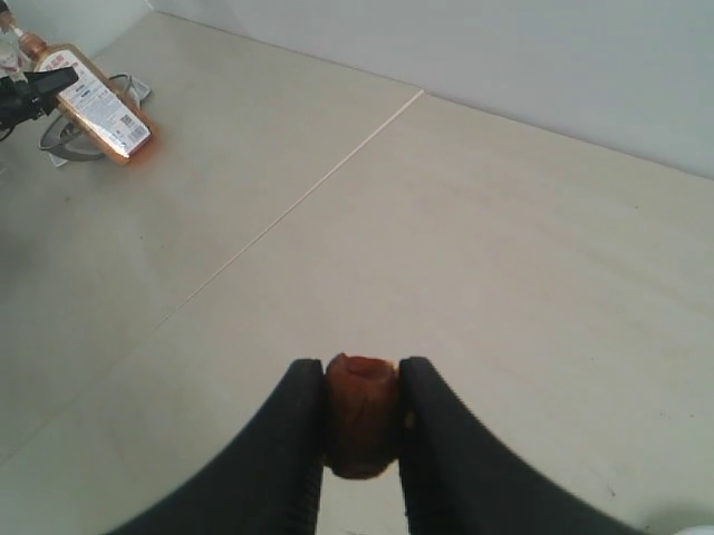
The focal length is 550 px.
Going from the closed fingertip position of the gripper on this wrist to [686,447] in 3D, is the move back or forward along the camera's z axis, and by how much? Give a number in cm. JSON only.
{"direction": "forward", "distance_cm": 19.0}

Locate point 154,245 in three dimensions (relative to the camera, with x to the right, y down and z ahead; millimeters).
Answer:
(-272, -1, 752)

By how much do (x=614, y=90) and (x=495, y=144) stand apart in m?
0.135

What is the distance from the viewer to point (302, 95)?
840 mm

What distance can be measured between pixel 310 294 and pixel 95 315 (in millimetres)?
334

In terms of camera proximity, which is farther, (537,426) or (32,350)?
(32,350)

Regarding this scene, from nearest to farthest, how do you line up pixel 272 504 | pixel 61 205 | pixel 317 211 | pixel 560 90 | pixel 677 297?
1. pixel 272 504
2. pixel 677 297
3. pixel 560 90
4. pixel 317 211
5. pixel 61 205

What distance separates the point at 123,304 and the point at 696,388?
612 millimetres

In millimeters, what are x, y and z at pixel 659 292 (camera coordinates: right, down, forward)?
(207, 31, 376)

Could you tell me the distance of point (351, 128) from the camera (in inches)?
27.92

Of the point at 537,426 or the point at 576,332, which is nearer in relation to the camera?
the point at 537,426

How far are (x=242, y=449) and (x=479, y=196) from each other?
1.524ft

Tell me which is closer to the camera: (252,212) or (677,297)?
(677,297)

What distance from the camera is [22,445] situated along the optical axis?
0.602 m

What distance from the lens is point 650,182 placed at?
0.439 meters

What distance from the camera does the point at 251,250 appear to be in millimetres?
637

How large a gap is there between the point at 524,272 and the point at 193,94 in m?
0.832

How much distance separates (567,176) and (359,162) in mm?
248

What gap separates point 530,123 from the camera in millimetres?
556

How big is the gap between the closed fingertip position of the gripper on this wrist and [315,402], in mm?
23

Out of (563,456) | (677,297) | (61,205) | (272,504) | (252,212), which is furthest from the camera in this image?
(61,205)

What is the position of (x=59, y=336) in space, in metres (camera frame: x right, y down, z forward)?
(-0.379, 0.115, 0.714)

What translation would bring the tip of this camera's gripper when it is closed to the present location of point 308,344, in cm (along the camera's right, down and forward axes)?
(-4.3, 5.6, 37.8)

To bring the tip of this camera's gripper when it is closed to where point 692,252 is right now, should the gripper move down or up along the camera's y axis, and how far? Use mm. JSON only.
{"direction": "up", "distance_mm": 30}

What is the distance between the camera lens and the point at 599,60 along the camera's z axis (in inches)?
16.91

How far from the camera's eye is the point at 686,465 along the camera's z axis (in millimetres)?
305

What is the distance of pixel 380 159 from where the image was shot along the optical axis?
0.634m
